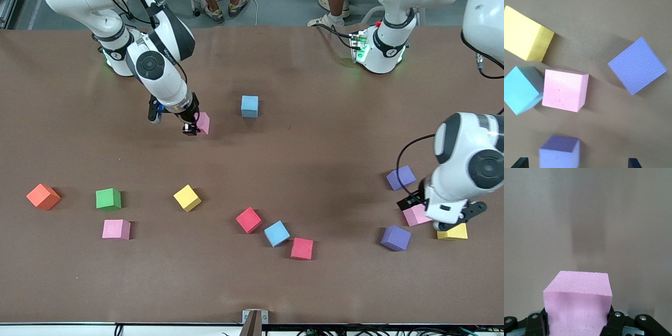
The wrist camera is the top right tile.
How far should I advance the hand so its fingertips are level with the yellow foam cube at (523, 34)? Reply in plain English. In the pointing direction, the distance still to close between the jaws and the yellow foam cube at (523, 34) is 10.7 centimetres.
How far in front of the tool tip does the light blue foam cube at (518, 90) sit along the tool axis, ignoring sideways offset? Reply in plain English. Moving straight along its axis, the tool tip reaches the level of the light blue foam cube at (518, 90) after 11.9 centimetres.
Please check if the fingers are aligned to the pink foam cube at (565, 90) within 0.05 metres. no
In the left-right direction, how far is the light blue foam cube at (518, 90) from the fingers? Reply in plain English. Centering the tool tip on the light blue foam cube at (518, 90) calls for a sideways translation of 10.7 centimetres left.
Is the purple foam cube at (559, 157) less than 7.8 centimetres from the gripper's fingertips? no
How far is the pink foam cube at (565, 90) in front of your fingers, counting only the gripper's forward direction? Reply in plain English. Along the gripper's pointing direction, the pink foam cube at (565, 90) lies ahead of the fingertips by 10.4 centimetres.
